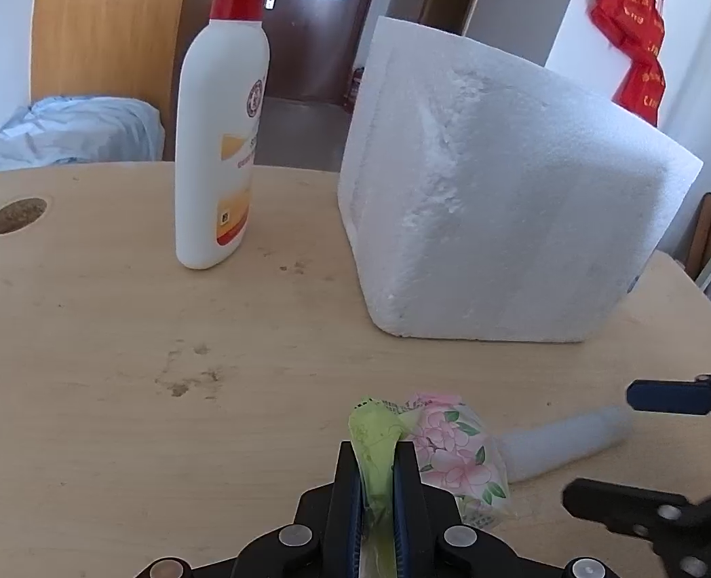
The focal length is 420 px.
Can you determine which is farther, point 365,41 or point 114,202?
point 365,41

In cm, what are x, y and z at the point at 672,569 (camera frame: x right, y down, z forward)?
(10.9, 9.1, 8.6)

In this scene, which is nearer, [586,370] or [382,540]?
[382,540]

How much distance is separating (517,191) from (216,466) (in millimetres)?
176

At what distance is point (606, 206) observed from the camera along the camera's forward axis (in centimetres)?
19.0

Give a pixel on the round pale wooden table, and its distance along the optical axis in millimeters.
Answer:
[32, 418], 140 millimeters

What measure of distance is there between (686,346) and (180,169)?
454 millimetres

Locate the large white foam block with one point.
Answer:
(500,193)

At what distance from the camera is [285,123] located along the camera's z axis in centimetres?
294.1

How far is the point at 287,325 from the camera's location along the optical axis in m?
0.222

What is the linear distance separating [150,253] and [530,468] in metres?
0.253

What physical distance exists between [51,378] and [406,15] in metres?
3.329

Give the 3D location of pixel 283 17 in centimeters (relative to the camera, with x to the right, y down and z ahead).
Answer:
(-64.5, -241.7, 309.6)

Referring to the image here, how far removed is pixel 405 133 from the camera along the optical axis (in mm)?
198

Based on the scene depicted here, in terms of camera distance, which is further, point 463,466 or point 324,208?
point 324,208

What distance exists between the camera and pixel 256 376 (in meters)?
0.191

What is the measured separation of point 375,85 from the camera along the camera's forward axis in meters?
0.255

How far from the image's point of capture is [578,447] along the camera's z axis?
0.184 metres

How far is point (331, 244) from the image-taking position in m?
0.296
